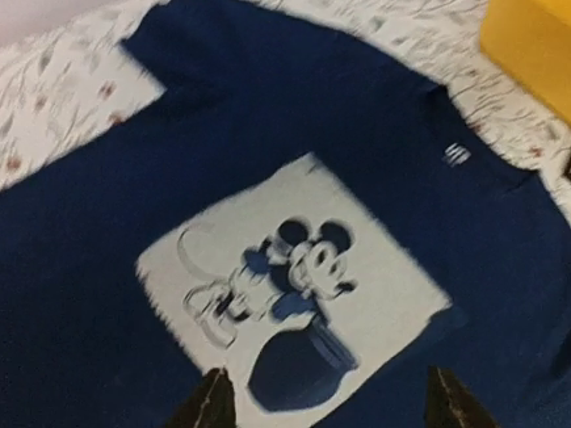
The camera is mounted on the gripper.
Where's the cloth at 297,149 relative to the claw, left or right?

Left.

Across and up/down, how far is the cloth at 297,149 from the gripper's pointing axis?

Left 1.2 inches and down 2.9 inches.

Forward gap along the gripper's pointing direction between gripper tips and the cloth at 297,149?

~11.8 inches.

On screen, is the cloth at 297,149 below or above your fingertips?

Above.

